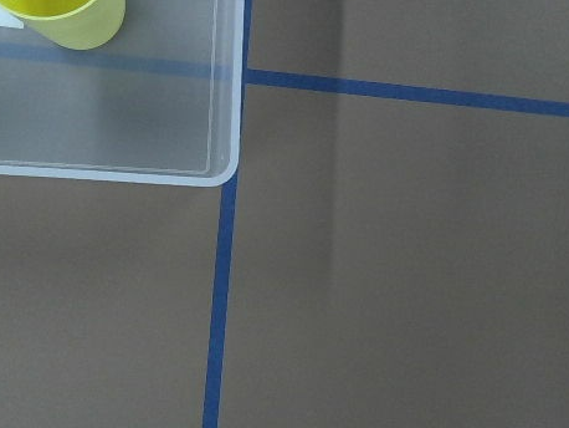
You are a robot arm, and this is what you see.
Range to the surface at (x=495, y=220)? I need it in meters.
Looks like 0.407 m.
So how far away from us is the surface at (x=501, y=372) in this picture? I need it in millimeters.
403 mm.
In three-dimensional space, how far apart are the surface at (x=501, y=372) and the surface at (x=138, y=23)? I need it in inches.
I get 13.5 in.
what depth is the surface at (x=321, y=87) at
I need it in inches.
Around 15.6 in.
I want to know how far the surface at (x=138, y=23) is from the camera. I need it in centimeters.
Maybe 38.2 cm.
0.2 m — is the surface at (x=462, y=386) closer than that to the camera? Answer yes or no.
No.
